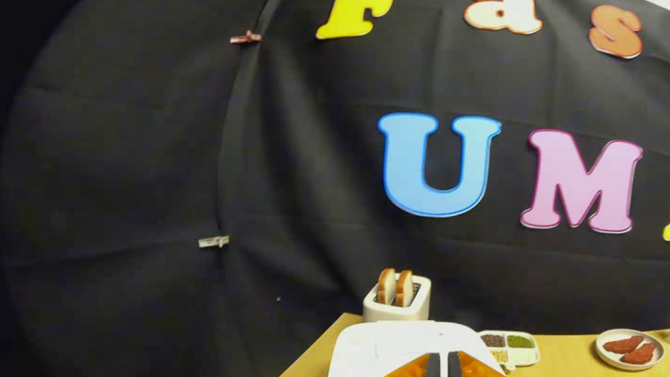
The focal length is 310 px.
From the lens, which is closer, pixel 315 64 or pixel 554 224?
pixel 554 224

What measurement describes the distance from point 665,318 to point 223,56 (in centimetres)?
170.6

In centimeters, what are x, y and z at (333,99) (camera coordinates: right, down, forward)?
(-1.8, -28.5, 84.1)

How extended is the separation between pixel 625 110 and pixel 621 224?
0.368m

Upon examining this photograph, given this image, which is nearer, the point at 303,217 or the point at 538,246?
the point at 538,246

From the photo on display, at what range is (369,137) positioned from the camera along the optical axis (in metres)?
0.799

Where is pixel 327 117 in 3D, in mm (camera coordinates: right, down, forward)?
(-30, -226, 849)

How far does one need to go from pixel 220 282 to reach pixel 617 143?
49.37 inches

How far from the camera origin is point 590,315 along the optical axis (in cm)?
53.7

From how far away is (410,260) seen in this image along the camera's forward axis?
755 millimetres

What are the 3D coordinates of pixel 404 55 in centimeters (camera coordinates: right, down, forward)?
(16.2, -42.5, 76.0)

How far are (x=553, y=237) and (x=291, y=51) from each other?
1.002m

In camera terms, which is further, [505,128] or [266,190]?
[266,190]

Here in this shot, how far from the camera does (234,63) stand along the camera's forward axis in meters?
0.908

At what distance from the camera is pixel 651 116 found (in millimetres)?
464

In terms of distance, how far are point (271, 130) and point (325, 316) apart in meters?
0.663

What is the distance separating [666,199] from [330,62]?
1.086m

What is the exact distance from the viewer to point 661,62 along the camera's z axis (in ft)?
1.405

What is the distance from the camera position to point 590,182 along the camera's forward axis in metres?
0.552

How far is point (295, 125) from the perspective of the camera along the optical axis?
878 mm

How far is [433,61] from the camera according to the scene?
0.727 m
